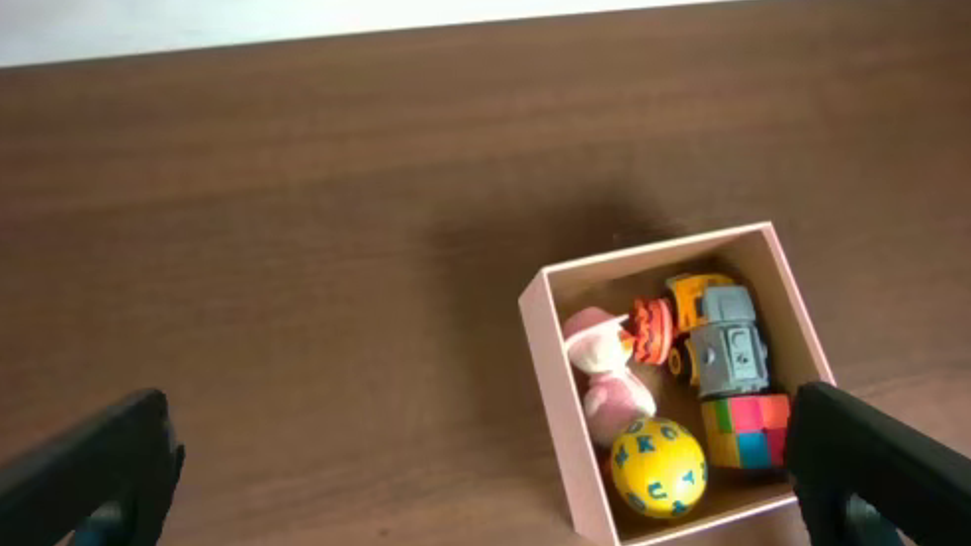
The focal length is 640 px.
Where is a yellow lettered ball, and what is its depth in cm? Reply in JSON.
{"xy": [655, 452], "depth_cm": 43.0}
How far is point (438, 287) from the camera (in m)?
0.549
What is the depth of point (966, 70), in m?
0.708
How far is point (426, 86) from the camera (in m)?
0.622
